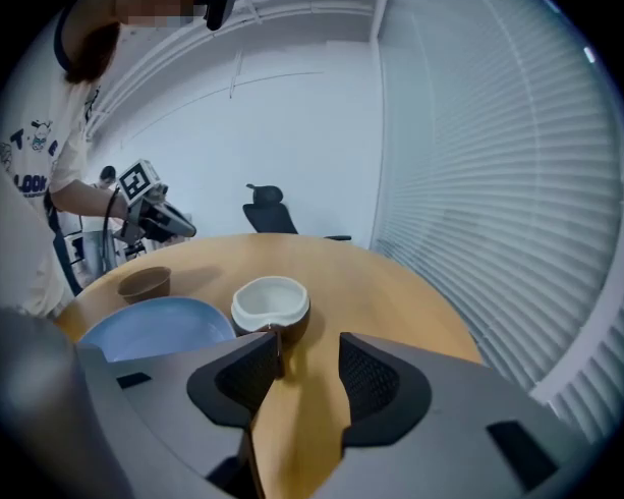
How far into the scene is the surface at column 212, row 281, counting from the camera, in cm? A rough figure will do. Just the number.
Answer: 31
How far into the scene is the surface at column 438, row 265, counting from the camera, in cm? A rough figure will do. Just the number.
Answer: 38
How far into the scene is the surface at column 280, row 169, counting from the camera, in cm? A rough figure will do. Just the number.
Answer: 114
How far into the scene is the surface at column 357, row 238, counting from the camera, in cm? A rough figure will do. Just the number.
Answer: 133
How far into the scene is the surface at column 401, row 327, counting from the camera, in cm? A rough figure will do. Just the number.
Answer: 22
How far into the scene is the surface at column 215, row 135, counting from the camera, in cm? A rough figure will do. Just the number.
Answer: 100
